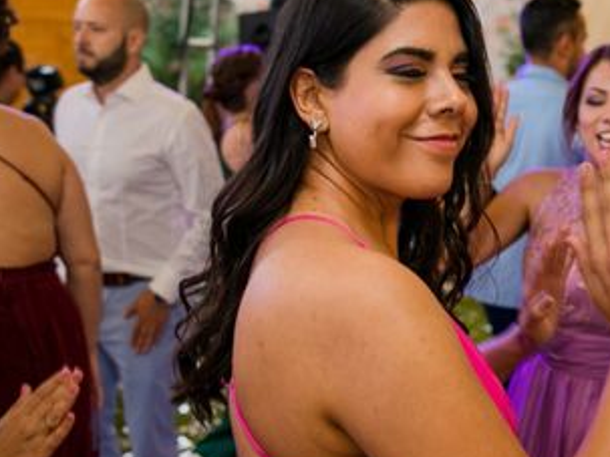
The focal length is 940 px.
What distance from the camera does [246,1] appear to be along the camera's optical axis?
40.5 feet

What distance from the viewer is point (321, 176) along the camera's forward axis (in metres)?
1.30

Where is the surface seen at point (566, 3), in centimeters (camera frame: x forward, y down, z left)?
(413, -100, -116)

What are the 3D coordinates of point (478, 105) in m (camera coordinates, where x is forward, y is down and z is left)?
(1.42, -0.19, -0.26)

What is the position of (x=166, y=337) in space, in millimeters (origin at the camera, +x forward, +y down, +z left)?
(3396, 393, 496)

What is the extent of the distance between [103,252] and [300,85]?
225cm

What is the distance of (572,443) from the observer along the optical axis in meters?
2.21

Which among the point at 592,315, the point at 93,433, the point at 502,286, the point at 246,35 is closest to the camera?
the point at 592,315

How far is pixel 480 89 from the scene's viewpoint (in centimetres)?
139

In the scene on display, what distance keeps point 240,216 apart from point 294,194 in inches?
3.3

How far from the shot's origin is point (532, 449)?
7.48 ft

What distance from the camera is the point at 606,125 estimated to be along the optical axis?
2.52 meters

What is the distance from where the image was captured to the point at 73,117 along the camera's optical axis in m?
3.59

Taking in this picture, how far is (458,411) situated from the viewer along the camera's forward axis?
0.94 m

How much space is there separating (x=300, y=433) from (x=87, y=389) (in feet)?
5.95

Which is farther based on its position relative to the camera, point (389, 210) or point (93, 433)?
point (93, 433)

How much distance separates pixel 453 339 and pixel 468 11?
54 centimetres

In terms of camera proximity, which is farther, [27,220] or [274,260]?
[27,220]

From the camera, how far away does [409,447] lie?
0.95 m

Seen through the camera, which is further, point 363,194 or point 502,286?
point 502,286

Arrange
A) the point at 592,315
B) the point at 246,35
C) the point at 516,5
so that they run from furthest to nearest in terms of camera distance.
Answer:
the point at 516,5 → the point at 246,35 → the point at 592,315

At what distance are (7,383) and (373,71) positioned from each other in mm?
1628

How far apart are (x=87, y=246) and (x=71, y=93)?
111cm
